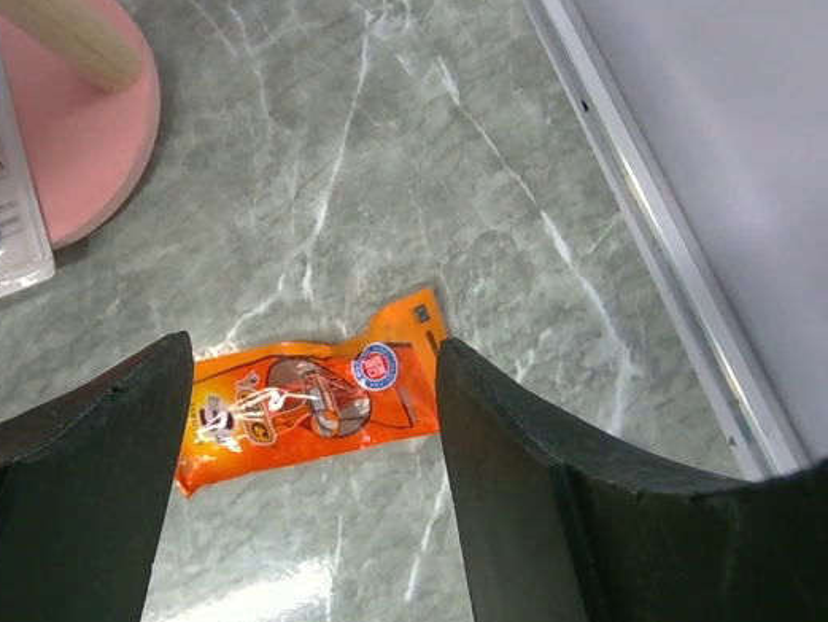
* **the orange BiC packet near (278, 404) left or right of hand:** Left.
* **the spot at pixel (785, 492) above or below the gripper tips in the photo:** Below.
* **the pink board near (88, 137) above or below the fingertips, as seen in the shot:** Above.
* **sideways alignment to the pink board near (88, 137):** Left: 14 centimeters.
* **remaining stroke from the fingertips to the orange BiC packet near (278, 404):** 8 centimeters.
